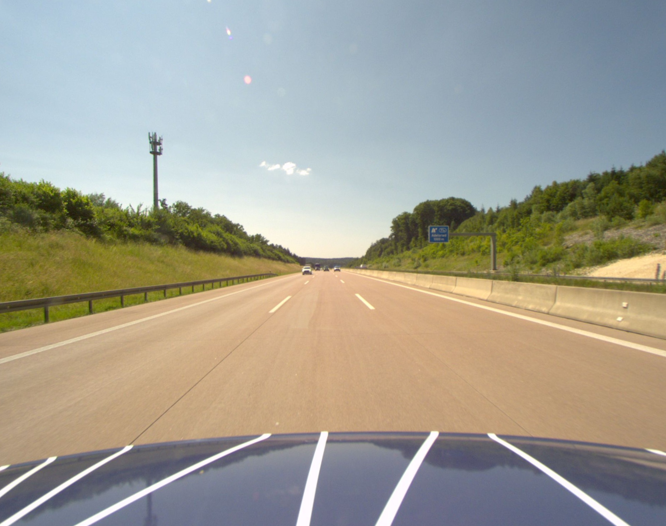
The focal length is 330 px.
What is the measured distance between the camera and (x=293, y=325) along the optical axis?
359 inches

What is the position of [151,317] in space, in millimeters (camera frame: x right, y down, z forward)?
(-6473, 1958, 11348)

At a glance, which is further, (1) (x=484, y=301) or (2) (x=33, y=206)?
(2) (x=33, y=206)

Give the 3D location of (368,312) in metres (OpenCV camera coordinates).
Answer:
(1.18, 1.72, 11.31)

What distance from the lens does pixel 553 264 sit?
46204mm

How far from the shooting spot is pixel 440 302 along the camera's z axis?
13499mm

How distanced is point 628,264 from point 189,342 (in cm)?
4339

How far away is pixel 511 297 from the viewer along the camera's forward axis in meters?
11.3

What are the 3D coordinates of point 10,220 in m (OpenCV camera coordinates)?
(-20.41, -2.68, 20.09)

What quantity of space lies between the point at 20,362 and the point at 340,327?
6671 millimetres

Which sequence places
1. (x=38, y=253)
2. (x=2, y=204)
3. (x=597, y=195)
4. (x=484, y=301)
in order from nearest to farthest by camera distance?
(x=484, y=301) < (x=38, y=253) < (x=2, y=204) < (x=597, y=195)

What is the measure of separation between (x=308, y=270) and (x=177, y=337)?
5725 centimetres

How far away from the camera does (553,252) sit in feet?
158

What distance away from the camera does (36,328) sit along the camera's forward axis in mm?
10191

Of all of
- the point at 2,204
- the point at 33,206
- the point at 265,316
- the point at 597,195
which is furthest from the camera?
the point at 597,195

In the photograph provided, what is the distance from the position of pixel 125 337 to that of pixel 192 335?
171 centimetres

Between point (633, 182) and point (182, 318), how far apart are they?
91.6 meters

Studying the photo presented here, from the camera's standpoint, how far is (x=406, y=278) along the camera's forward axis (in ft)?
85.6

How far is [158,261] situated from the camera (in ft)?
102

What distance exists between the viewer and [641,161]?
79.1 meters

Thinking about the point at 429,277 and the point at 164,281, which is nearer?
the point at 429,277

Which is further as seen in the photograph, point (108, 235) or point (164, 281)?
point (108, 235)

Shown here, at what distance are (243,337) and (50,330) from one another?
6379 mm
